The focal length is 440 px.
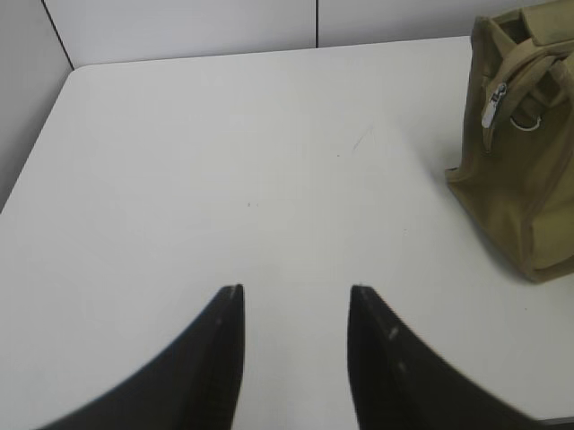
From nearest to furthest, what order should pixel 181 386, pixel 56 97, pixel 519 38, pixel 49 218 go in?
1. pixel 181 386
2. pixel 519 38
3. pixel 49 218
4. pixel 56 97

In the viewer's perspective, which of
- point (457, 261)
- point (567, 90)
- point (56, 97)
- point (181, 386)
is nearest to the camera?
point (181, 386)

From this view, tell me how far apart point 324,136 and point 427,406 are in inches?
19.46

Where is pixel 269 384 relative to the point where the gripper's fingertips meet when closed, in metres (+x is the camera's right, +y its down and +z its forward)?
(-0.016, 0.113, 0.227)

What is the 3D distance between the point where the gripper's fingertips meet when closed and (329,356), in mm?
259

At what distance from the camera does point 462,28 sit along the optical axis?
734 millimetres

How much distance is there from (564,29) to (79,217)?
1.570 feet

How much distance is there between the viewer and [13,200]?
1.659 feet

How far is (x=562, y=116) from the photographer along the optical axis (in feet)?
1.051

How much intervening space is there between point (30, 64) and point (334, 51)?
1.416 feet

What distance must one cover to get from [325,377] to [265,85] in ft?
1.385

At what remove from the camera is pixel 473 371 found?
13.57 inches

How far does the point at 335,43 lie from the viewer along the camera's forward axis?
0.720 m

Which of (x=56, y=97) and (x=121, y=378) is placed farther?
(x=56, y=97)

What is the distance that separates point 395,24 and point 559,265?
47.4 cm

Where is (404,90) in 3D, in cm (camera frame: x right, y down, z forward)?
(16.0, -14.9, 60.2)

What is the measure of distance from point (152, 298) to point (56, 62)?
453 millimetres

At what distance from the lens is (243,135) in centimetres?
55.8

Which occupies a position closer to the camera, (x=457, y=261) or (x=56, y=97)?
(x=457, y=261)

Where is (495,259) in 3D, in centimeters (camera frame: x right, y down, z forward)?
(19.3, 5.5, 41.1)

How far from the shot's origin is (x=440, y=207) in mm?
458

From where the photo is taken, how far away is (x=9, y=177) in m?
0.561

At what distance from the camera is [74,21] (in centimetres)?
65.0

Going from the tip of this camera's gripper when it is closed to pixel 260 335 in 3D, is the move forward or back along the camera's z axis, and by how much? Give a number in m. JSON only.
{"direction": "forward", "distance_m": 0.255}

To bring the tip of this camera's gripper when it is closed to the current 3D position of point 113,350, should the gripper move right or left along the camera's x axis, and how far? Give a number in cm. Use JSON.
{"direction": "left", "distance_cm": 14.8}

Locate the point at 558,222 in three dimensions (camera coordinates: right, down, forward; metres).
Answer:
(0.219, 0.018, 0.359)

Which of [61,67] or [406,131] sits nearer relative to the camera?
[406,131]
